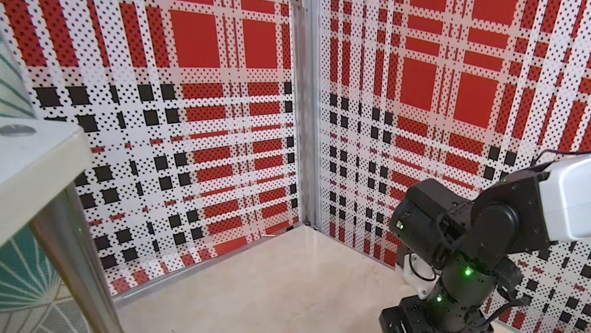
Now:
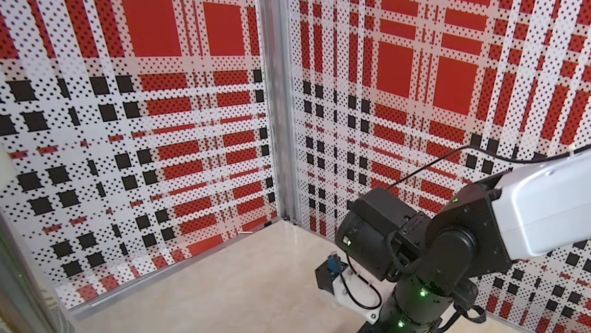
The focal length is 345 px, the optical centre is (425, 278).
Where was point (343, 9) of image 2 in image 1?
[371, 27]
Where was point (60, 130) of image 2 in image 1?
[108, 132]
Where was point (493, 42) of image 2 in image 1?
[514, 59]
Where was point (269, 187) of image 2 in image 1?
[293, 193]
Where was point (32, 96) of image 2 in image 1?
[86, 101]
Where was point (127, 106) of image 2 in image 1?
[168, 112]
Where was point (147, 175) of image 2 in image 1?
[181, 177]
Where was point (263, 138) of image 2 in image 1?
[290, 146]
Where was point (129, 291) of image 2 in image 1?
[159, 286]
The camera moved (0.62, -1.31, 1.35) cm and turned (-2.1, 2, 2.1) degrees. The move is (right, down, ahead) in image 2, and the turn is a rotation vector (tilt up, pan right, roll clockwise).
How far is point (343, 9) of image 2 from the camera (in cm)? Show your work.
Match in image 1: (371, 27)
Lens distortion: small, but non-square pixels can throw off triangulation
Depth by eye: about 58.4 cm
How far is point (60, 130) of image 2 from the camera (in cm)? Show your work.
Match in image 1: (108, 132)
Lens distortion: small, but non-square pixels can throw off triangulation
Depth by eye: about 45.7 cm
